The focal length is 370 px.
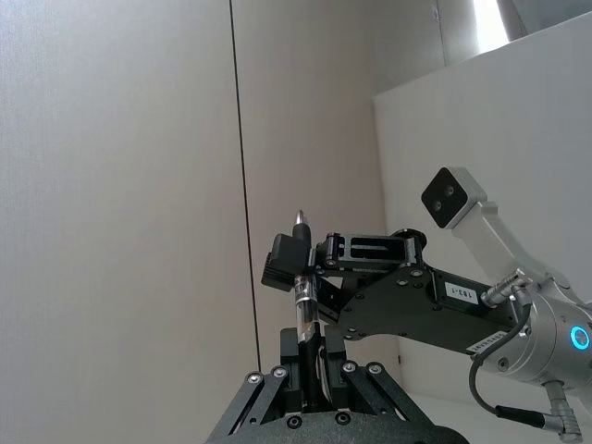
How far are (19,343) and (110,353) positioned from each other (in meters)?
0.08

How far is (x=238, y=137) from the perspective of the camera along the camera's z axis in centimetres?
55.6

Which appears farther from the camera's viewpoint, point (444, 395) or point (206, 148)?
point (444, 395)

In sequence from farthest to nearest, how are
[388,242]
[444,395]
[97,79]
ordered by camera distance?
[444,395], [97,79], [388,242]

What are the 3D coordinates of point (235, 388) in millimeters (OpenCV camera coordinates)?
(-83, 232, 487)

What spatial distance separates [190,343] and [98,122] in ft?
0.92

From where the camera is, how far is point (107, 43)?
0.42 meters

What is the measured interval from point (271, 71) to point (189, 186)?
278 mm

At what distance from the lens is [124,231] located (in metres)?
0.41

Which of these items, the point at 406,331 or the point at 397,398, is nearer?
the point at 397,398

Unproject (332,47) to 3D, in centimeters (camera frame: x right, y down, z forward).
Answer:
(7.6, -36.8, 79.0)

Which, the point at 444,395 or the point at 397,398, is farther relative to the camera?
the point at 444,395

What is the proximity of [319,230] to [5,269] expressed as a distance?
1.512 feet

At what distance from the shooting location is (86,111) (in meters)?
0.40

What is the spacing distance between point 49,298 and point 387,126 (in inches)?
28.83

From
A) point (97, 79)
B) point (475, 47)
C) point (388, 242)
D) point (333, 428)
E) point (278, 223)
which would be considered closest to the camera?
point (333, 428)

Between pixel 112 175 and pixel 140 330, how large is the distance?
178 mm

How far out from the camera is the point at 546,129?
2.099 ft

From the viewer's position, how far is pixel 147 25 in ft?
1.53

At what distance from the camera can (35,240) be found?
346 millimetres

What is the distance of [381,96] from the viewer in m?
0.86

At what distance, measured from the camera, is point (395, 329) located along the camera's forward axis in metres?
0.23

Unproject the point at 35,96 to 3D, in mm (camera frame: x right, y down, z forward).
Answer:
(-263, -120, 362)
